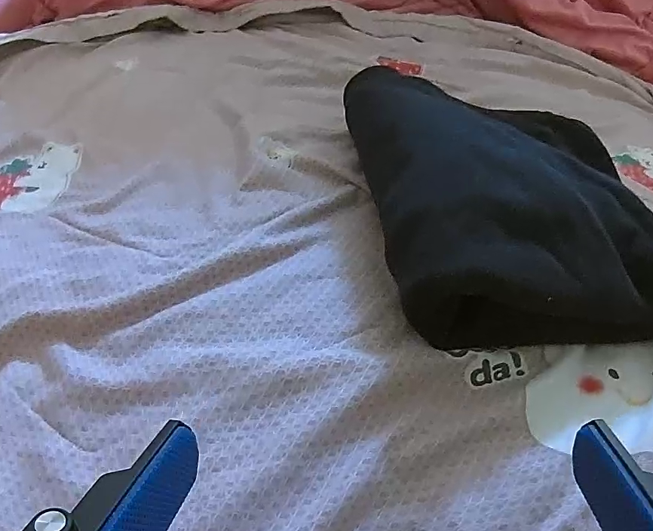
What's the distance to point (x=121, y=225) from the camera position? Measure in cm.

27.6 cm.

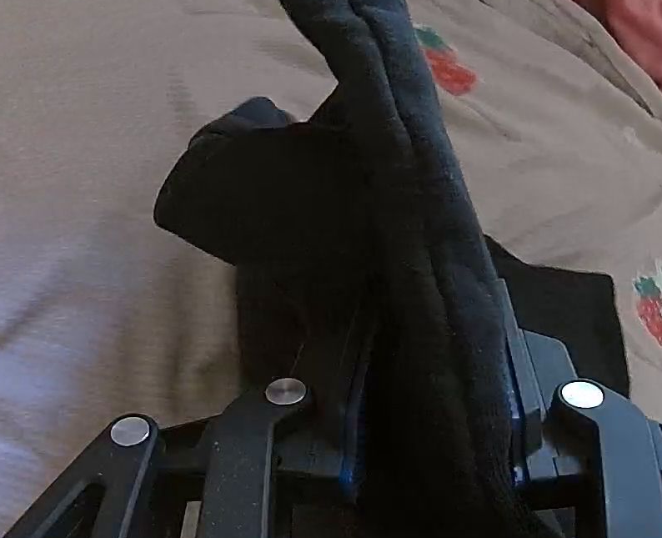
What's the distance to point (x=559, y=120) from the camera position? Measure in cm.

42.0 cm.

